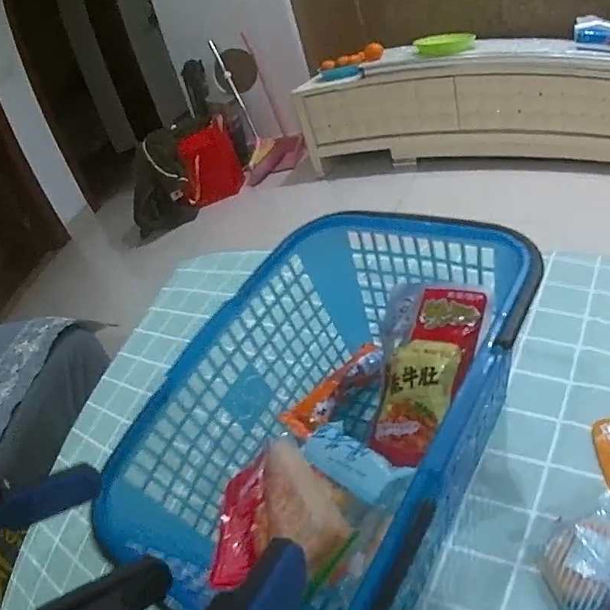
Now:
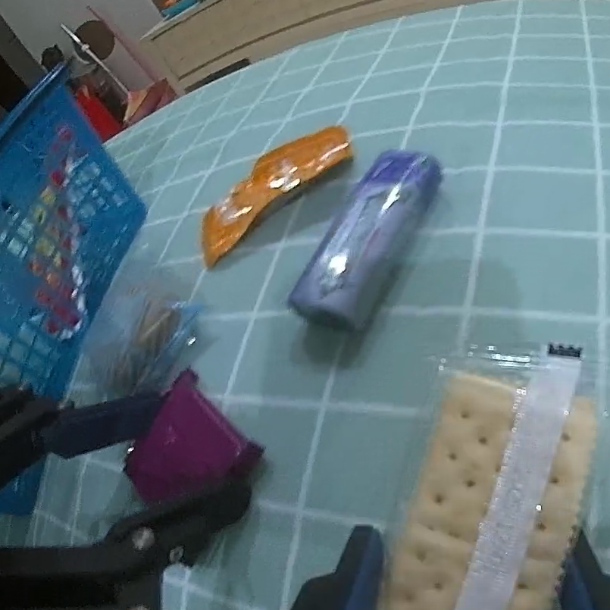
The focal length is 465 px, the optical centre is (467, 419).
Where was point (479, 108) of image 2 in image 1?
out of view
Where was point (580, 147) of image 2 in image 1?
out of view
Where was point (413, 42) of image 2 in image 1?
out of view
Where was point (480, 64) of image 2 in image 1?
out of view
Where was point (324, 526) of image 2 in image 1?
out of view
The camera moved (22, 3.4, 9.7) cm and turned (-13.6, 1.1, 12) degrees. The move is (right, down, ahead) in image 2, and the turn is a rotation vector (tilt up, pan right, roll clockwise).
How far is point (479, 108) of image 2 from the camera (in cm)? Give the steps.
Match in image 1: out of view, so can't triangulate
Depth ≈ 20.3 cm
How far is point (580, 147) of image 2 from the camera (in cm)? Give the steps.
Match in image 1: out of view, so can't triangulate
Depth ≈ 18.2 cm
